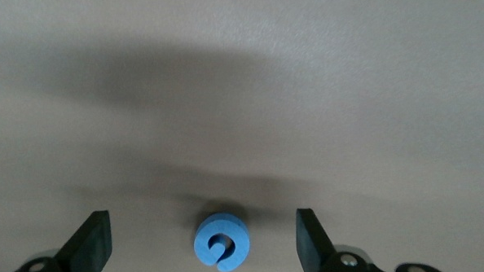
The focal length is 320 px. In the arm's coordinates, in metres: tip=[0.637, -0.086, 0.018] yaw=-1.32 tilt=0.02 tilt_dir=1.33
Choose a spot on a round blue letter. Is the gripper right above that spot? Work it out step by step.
Round blue letter: at (221, 243)
Going straight down, the gripper lands at: (207, 193)
Error right in the picture ≈ 0.008 m
Error up in the picture ≈ -0.025 m
Picture right, in the arm's axes = (cos(yaw), sin(yaw)) = (cos(-1.32), sin(-1.32)) = (0.248, -0.969)
Picture up, in the arm's axes = (-sin(yaw), cos(yaw)) = (0.969, 0.248)
Move = error right × picture right + error up × picture up = 0.008 × (0.248, -0.969) + (-0.025) × (0.969, 0.248) = (-0.022, -0.014) m
New position = tip + move = (0.637, -0.086) + (-0.022, -0.014) = (0.615, -0.100) m
Length of the move = √((-0.022)² + (-0.014)²) = 0.026 m
Lined up (within 0.02 m)? 0.026 ≥ 0.02, so no
